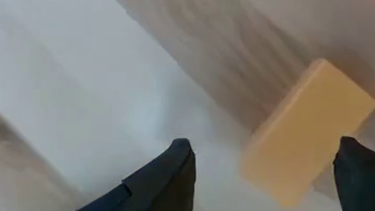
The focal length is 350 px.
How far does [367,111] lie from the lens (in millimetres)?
139

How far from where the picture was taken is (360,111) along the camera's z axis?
13.9 cm

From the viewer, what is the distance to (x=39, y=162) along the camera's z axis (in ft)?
0.640

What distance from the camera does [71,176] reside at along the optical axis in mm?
193

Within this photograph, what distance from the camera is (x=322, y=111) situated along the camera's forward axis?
0.141 meters

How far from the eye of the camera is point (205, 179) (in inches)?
7.07

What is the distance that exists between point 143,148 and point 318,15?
0.109 m

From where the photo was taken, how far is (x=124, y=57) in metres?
0.178

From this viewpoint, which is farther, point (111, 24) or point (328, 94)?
point (111, 24)

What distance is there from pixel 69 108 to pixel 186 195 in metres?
0.114

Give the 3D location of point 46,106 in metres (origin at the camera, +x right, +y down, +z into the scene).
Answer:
(-0.072, 0.000, 0.189)

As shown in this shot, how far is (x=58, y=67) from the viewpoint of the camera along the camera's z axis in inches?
7.27

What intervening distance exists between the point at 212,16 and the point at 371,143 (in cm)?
10.0

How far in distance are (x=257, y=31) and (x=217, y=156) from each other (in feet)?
0.215

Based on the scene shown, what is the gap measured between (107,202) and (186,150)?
0.034m

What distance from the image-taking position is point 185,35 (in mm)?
170

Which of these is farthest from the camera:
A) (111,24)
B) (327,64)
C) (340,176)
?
(111,24)

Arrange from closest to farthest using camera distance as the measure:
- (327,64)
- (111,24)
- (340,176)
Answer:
(340,176) → (327,64) → (111,24)

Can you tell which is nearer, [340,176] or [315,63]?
[340,176]

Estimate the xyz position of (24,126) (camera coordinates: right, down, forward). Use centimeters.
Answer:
(-8.5, 1.1, 19.3)

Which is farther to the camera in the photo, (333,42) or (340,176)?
(333,42)

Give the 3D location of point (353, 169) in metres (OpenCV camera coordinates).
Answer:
(0.043, 0.017, 0.086)

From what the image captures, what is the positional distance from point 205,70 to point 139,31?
0.124ft
